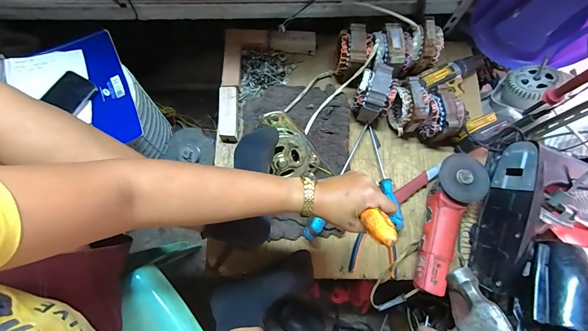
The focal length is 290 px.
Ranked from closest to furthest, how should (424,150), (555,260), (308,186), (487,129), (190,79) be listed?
1. (308,186)
2. (555,260)
3. (487,129)
4. (424,150)
5. (190,79)

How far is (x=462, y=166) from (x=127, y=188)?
0.593 metres

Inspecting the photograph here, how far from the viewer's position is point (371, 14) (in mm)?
736

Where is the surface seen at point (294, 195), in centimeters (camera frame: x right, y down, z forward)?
(0.0, 3.9, 37.5)

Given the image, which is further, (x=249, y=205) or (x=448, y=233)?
(x=448, y=233)

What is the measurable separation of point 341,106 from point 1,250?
0.614m

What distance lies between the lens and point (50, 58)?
0.677 metres

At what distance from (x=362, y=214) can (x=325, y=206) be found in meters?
0.049

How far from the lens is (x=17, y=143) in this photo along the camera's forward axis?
1.014 ft

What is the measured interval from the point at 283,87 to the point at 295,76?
0.174 feet

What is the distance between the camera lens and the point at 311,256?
62.8cm

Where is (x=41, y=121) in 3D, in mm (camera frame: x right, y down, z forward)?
(-287, -50, 333)

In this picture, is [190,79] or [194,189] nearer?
[194,189]

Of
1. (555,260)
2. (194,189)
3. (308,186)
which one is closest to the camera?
(194,189)

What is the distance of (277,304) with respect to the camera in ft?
2.959

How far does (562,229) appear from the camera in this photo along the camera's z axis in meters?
0.601

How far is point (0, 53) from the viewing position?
653 millimetres

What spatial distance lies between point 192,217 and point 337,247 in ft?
1.247

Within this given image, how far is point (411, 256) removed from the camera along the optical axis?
62.9 centimetres

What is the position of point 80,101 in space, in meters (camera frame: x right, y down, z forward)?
(-0.488, -0.145, 0.669)

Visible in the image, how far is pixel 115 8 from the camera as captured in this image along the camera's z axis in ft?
2.246

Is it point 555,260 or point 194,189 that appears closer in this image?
point 194,189

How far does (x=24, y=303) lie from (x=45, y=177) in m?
0.105
